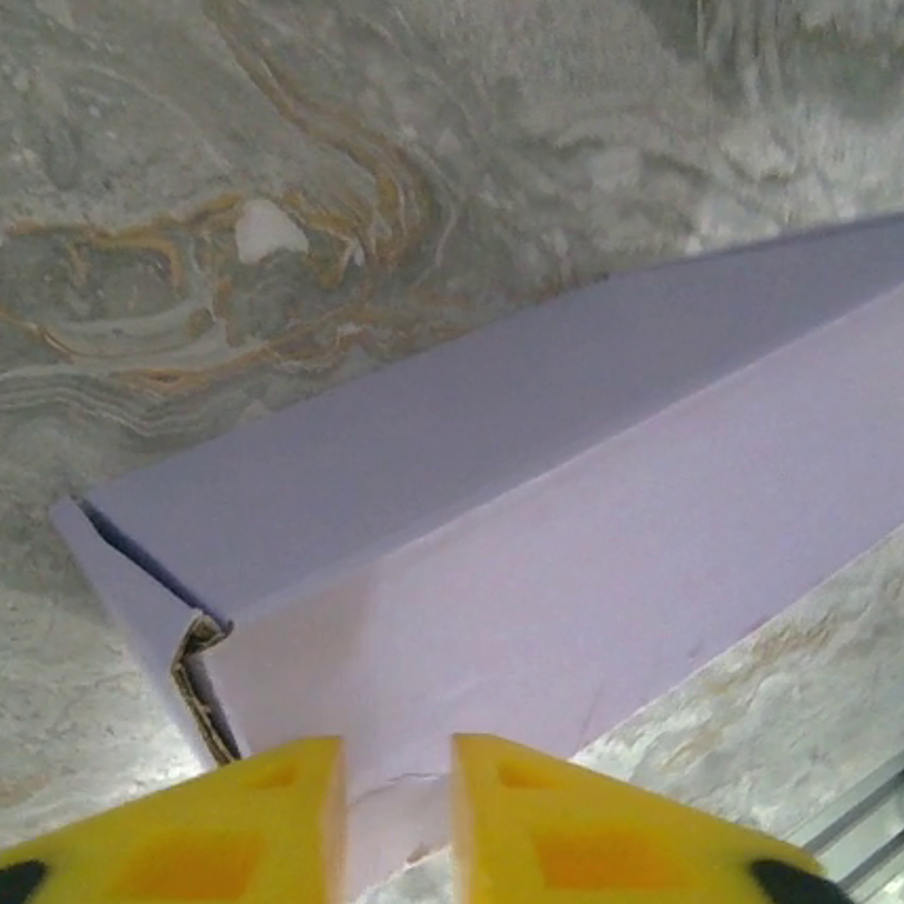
* **the box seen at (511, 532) L/R of the gripper:** right
